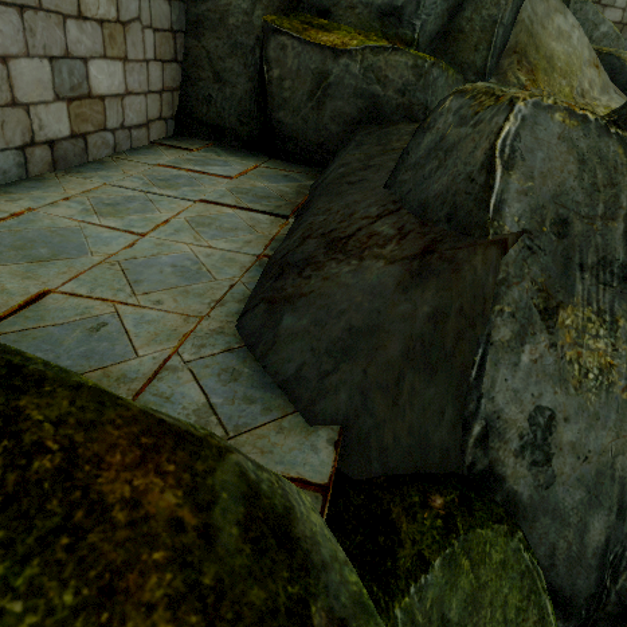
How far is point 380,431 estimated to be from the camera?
1.71 m

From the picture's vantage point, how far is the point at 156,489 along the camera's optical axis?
64 centimetres

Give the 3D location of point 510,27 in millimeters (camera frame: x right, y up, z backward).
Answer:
(3014, 4371, -5939)

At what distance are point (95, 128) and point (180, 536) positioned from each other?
4.63 metres

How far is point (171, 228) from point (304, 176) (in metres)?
2.10

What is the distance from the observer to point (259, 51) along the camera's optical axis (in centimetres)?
518

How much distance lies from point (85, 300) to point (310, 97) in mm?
3674

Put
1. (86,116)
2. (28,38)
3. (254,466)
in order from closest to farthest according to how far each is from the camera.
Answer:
(254,466) → (28,38) → (86,116)

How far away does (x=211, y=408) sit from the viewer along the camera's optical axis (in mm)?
1693

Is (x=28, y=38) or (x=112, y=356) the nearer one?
(x=112, y=356)

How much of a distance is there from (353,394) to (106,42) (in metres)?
4.32

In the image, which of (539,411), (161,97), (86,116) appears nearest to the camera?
(539,411)

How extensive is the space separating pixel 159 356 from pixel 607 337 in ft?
6.54

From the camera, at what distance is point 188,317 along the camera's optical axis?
222 cm

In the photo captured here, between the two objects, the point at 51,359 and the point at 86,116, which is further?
the point at 86,116

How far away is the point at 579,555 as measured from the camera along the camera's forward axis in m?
1.71

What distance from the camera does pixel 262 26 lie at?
471 cm

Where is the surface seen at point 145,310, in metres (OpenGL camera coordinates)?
(-0.83, 0.03, -2.25)

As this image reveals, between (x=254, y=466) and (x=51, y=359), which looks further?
(x=51, y=359)

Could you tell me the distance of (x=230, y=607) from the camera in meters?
0.58

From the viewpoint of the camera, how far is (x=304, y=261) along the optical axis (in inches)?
92.3

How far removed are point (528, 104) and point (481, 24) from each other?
495 cm

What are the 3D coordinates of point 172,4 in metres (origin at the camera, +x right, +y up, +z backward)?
(-1.64, 3.62, -4.87)
